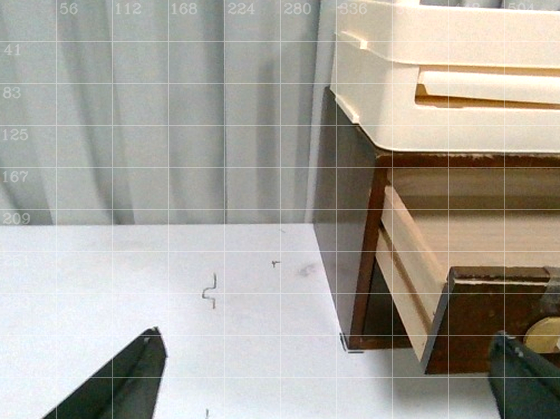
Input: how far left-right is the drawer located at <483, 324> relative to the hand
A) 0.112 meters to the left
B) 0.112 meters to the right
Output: B)
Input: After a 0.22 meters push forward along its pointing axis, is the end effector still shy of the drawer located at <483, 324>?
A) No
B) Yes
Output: A)
